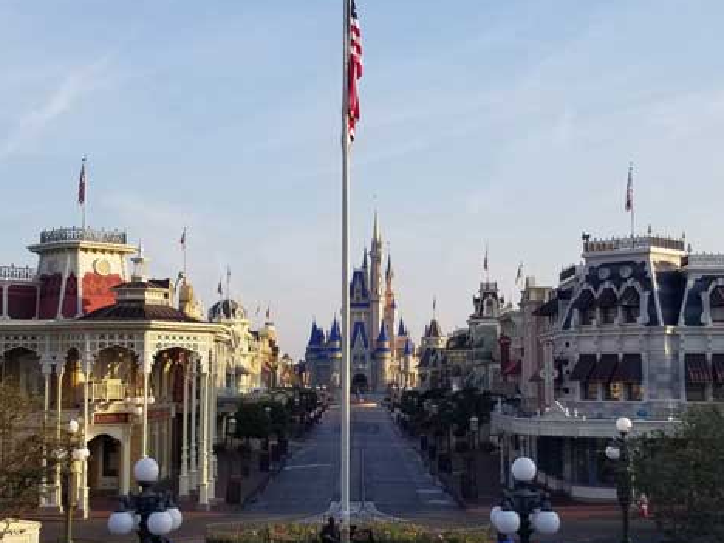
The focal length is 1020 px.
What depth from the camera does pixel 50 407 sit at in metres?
41.7

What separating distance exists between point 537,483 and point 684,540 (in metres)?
27.6

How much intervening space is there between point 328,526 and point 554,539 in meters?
10.2

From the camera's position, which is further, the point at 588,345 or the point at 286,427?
the point at 286,427

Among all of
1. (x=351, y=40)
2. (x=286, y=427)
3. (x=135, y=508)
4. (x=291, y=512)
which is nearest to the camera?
(x=135, y=508)

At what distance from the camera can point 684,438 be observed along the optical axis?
17.1m

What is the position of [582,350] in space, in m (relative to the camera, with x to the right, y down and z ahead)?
(9.54, 3.42, 43.78)

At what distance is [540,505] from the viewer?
14.3 meters

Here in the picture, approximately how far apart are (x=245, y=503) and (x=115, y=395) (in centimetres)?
730

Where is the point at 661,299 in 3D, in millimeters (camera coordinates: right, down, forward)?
(12562, 1175, 42448)

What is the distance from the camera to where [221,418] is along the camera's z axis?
69.9m

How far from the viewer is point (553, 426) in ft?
136

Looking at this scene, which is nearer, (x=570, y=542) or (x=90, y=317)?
(x=570, y=542)

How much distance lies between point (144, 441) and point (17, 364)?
6.91 meters

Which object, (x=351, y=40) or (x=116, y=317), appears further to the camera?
(x=116, y=317)

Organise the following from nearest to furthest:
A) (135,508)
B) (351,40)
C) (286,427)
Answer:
(135,508) < (351,40) < (286,427)

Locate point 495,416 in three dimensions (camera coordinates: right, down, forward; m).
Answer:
(6.73, 7.30, 50.85)

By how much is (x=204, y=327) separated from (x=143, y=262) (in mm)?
6823

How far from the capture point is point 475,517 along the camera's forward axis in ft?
119

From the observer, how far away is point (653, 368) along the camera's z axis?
41.6 meters

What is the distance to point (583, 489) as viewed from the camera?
41.7m

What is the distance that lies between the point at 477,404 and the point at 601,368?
73.9 ft

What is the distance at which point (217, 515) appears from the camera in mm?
37325
